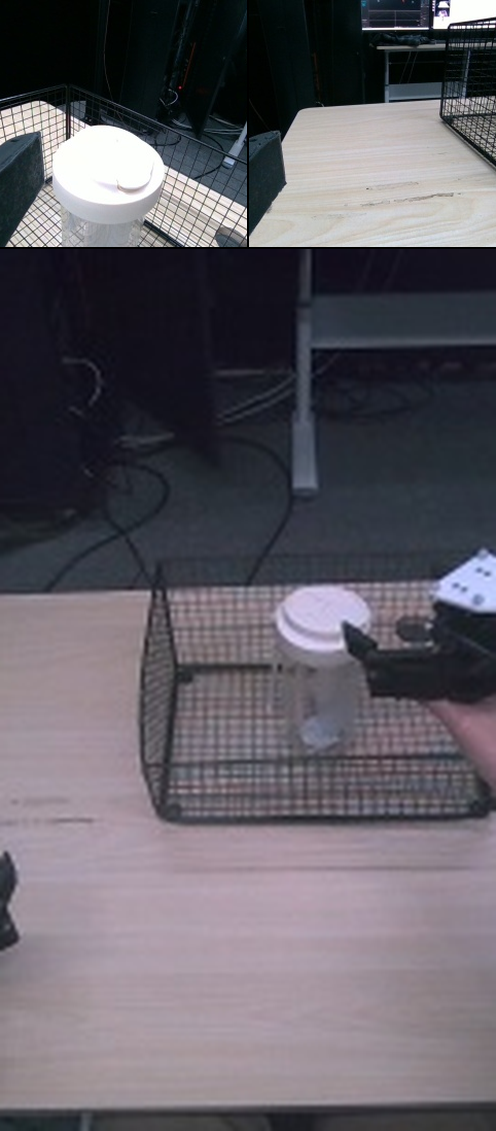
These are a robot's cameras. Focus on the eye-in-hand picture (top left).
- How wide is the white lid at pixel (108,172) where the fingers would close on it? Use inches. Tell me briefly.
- The breadth of the white lid at pixel (108,172) is about 3.1 in.
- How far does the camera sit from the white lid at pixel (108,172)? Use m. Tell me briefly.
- Along the camera's viewing axis, the white lid at pixel (108,172) is 0.148 m out.
